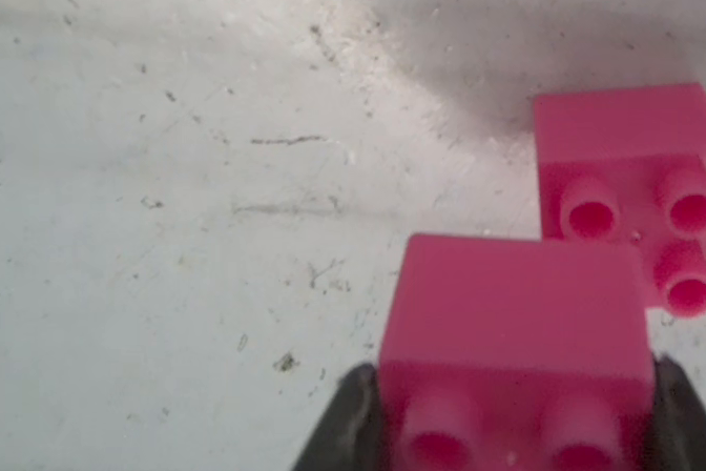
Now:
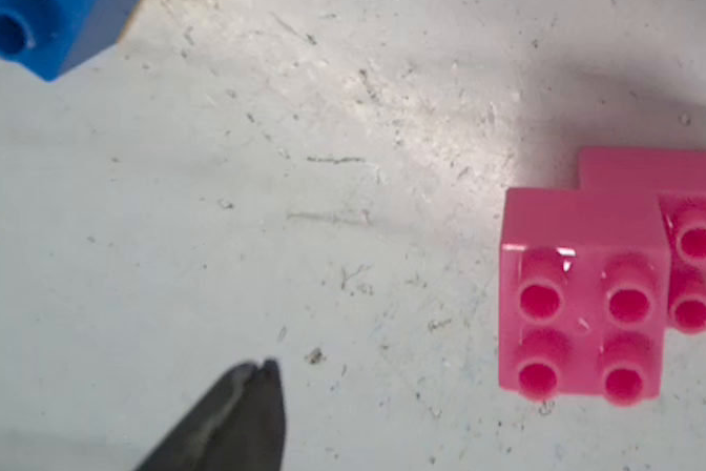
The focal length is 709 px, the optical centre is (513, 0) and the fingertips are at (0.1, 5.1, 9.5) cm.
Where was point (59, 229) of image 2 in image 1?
out of view
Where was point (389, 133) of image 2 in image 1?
[355, 103]
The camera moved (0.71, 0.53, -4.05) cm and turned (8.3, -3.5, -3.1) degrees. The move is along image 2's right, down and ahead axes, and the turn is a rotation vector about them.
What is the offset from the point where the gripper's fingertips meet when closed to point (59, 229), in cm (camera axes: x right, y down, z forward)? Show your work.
In image 1: out of view, so can't triangulate
Depth ≈ 17.9 cm
Right of the camera ≈ -11.5 cm
Down from the camera ≈ 5.4 cm
Offset = (right, down, depth) − fingertips = (-11.5, 5.4, 17.9) − (0.1, 5.1, 9.5) = (-11.6, 0.3, 8.4) cm
Between the fingers? no
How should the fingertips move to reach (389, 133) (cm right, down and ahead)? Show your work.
In image 1: (355, 103)
Lens distortion: small
Without the rotation = (355, 103) rotated by (-8.3, 3.5, 3.1) degrees = (388, 201)
Shift in y = 201 − 133 = 68 px
Pixels from centre = 201 − 0 = 201 px
Depth = (focal length × move down − pixels from centre × move ahead) / shift = (709 × 0.53 − 201 × (-4.05)) / 68 = (375.77 − (-814.05)) / 68 = 1189.82 / 68 = 17.5 cm
Right of the camera ≈ -3.1 cm
Down from the camera ≈ 3.1 cm
Offset = (right, down, depth) − fingertips = (-3.1, 3.1, 17.5) − (0.1, 5.1, 9.5) = (-3.2, -2.0, 8.0) cm
Between the fingers? no
